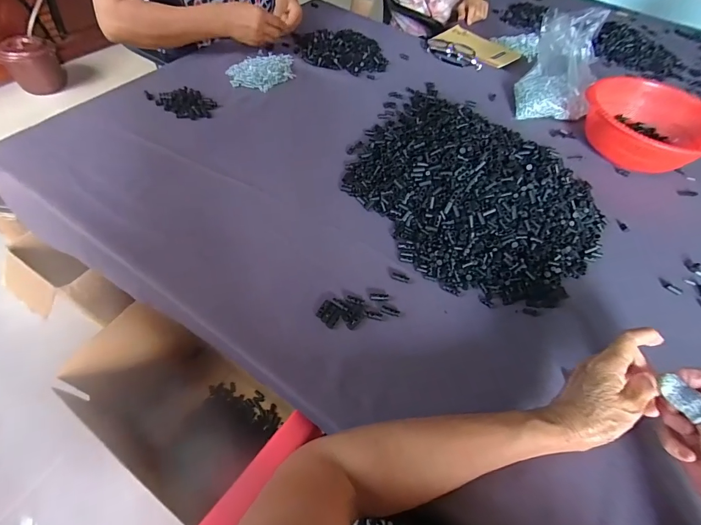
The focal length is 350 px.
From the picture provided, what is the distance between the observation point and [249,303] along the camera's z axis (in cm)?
45.5

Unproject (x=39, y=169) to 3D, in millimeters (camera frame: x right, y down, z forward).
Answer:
(-505, -151, 557)

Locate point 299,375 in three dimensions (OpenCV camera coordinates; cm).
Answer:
(-5.8, 12.9, 40.0)

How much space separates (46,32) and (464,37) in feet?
6.17

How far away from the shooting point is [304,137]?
2.183 ft

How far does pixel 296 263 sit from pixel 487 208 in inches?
11.35

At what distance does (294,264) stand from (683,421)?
447 mm

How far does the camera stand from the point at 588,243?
1.787 feet

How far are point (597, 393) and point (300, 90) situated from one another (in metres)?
0.72

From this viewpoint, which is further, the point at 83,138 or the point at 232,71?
the point at 232,71

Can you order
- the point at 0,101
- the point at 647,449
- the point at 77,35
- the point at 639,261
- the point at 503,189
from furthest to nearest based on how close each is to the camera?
the point at 77,35, the point at 0,101, the point at 639,261, the point at 503,189, the point at 647,449

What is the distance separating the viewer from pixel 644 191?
27.70 inches

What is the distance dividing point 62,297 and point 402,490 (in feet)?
2.83

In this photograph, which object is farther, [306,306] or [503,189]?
[503,189]

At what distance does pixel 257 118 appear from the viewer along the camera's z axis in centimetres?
67.6

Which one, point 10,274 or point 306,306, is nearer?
point 306,306

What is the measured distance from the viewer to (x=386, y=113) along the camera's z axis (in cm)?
71.7

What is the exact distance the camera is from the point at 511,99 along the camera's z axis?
0.78m

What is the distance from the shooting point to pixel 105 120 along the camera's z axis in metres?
0.63

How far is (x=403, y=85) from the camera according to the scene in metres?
0.79

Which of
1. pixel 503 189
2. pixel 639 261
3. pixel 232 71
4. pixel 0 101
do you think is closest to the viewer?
pixel 503 189

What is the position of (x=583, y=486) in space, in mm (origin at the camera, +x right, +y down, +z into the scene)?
(230, 222, 354)

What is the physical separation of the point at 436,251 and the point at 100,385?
735 mm
